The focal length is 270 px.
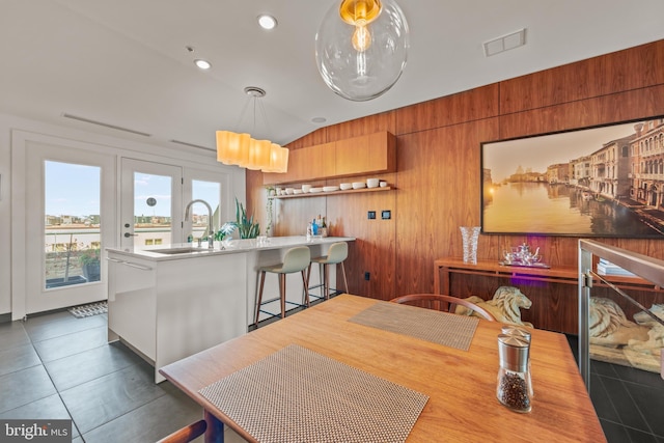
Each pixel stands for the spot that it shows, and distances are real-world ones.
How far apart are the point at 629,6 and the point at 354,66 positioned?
2137 mm

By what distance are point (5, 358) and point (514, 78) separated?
17.5 feet

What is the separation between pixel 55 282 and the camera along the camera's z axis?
11.1 feet

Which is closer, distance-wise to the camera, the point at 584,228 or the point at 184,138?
the point at 584,228

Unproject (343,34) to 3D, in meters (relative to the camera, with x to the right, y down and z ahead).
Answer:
(0.05, -0.78, 1.12)

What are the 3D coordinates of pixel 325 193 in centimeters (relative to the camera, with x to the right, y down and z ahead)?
(-10, -43, 414)

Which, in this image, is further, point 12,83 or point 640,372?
point 12,83

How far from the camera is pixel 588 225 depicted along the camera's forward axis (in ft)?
8.29

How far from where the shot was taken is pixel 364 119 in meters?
3.95

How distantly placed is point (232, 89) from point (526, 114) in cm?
321

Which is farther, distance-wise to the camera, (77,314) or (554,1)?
(77,314)

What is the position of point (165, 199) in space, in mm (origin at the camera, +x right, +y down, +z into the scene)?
(-2713, -355, 4387)

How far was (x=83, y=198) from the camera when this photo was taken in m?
3.56

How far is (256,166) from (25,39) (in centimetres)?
200

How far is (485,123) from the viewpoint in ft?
9.93

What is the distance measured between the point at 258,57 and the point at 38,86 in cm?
222

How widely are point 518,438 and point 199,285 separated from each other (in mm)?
2148

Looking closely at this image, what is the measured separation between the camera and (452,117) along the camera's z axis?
3.22 m

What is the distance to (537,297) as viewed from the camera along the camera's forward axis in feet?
9.11

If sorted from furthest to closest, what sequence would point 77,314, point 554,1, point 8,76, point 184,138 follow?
point 184,138 → point 77,314 → point 8,76 → point 554,1

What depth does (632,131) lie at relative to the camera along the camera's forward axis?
2350mm

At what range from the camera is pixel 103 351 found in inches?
91.8

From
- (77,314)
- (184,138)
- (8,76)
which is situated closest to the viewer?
(8,76)
